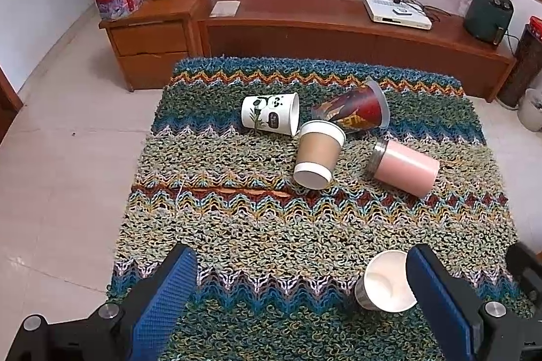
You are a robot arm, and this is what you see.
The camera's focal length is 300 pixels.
Prompt: How far does the cup @ column 323, row 139 extend at its longest?
Response: 10cm.

Prompt: Can you tell how far the cup @ column 323, row 139 is from the camera?
Response: 43cm.

Prompt: Looking at the picture, what's the actual width of the pink tumbler?
Response: 6cm.

Prompt: What width must the gripper clear to close on the cup @ column 323, row 139?
Response: 6cm.

Prompt: distance the cup @ column 323, row 139 and the pink tumbler @ column 401, row 168
Response: 12cm.

